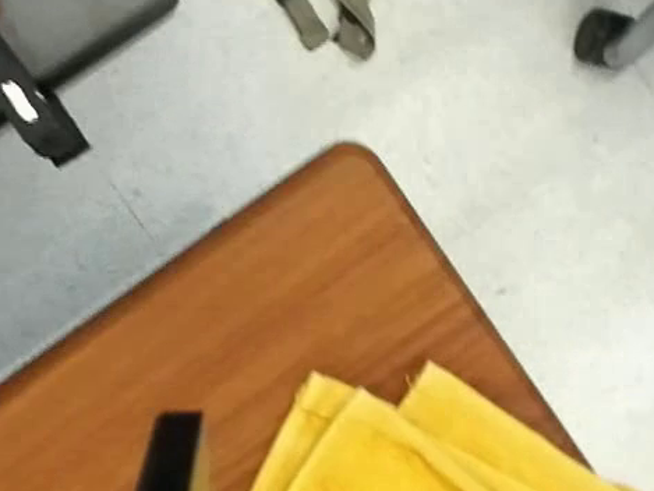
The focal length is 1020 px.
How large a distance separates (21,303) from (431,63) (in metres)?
0.567

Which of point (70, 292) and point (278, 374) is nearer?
point (278, 374)

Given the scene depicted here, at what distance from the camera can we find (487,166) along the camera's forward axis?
4.078ft

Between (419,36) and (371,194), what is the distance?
0.798 metres

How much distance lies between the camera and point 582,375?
1247 millimetres

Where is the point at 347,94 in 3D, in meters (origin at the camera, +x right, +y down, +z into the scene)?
(0.025, -0.180, 1.250)

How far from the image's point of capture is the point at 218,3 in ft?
4.050

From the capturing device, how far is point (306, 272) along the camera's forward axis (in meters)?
0.471

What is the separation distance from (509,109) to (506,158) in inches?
2.28

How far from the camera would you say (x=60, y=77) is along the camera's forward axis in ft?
1.700

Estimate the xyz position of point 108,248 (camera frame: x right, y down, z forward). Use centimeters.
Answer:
(-26.3, 0.5, 123.2)

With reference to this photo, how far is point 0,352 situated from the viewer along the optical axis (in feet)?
4.016

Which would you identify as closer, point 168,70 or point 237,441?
point 237,441

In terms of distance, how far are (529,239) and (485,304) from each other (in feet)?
0.311

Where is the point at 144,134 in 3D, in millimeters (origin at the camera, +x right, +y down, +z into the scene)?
(-218, -131, 1232)

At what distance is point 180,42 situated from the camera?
1232 mm

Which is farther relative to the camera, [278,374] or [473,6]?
[473,6]

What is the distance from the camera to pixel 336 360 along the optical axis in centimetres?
47.4

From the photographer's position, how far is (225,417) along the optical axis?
0.468 metres

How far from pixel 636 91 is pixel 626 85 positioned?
0.045ft

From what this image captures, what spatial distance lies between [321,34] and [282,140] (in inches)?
5.18
